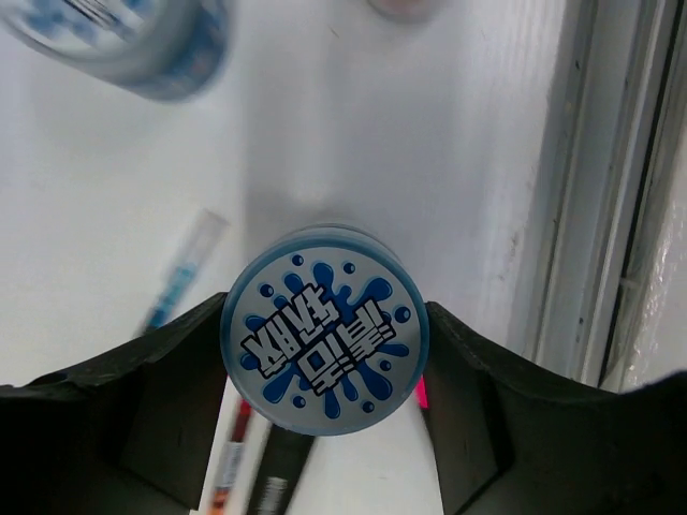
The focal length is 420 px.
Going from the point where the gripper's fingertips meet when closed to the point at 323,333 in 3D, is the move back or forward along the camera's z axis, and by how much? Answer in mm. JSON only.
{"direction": "back", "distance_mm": 30}

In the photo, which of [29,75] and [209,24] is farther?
[29,75]

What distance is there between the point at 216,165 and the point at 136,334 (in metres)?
0.10

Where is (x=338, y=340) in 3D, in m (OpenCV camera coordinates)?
(-0.001, 0.022, 0.119)

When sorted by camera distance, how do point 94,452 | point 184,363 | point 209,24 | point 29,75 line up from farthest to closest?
point 29,75 > point 209,24 > point 184,363 > point 94,452

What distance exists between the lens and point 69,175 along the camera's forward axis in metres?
0.21

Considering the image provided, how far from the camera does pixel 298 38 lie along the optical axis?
0.659 ft

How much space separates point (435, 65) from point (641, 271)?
15.4 cm

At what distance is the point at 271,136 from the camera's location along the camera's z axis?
209mm

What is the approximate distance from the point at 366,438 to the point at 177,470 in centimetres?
16.0

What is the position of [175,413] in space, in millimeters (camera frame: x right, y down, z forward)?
(-39, 35, 96)

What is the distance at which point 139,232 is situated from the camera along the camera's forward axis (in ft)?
0.71

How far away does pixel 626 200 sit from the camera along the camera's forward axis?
0.734ft

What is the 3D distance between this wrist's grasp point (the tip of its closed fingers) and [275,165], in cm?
9.4

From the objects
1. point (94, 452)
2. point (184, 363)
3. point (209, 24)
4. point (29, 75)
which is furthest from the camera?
point (29, 75)

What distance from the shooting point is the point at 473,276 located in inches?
8.78

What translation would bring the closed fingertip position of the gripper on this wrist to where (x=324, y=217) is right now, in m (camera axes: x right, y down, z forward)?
(-0.004, -0.039, 0.067)

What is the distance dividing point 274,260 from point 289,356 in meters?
0.03

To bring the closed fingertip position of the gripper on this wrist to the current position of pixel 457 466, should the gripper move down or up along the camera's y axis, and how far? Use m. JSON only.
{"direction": "down", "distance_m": 0.030}

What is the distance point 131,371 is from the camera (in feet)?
0.26

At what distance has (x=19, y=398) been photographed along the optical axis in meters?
0.05

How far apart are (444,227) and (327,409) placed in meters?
0.13

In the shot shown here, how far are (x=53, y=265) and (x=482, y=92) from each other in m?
0.24

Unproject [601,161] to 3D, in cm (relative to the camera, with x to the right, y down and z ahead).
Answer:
(13.4, -5.2, 21.7)

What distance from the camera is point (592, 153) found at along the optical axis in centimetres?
21.6

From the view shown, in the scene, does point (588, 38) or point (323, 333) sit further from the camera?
point (588, 38)
